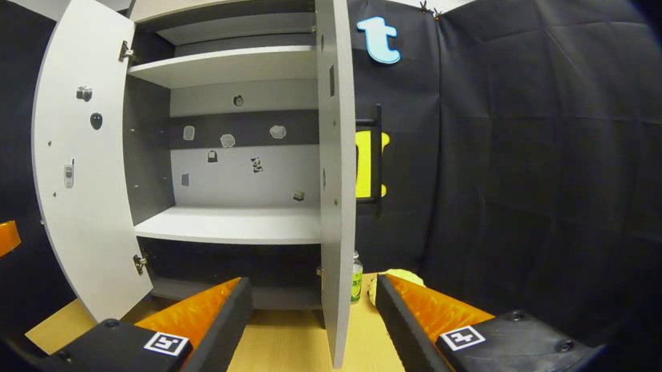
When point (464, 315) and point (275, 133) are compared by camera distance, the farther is point (275, 133).
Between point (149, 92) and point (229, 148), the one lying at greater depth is point (229, 148).
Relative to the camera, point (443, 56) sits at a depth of 34 in.
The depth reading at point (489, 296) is 30 in.
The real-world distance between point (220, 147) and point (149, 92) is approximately 12 in.
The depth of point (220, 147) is 28 in.
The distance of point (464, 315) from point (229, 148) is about 30 in.
